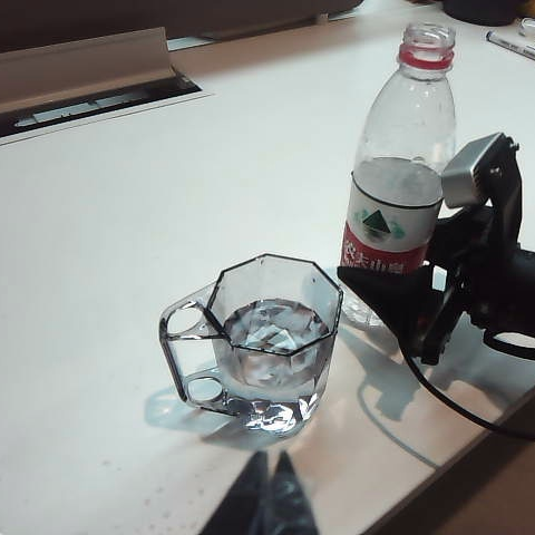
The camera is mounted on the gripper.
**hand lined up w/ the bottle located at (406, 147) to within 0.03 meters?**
nope

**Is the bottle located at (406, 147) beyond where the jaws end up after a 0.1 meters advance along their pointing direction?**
yep

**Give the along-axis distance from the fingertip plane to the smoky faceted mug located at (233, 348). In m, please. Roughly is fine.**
0.15 meters

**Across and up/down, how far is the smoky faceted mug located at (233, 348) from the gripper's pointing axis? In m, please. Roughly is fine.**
left: 0.04 meters; down: 0.09 meters

